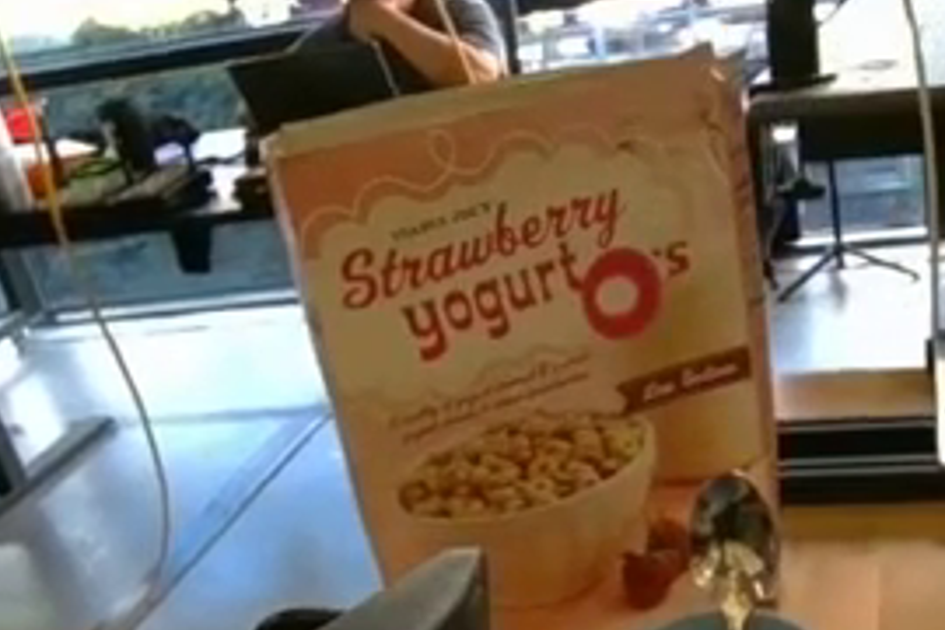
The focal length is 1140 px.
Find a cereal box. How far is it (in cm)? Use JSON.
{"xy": [519, 218], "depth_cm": 49.1}
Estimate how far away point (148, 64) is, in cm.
350.1
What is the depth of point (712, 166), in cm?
50.3
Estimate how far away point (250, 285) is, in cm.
362.6
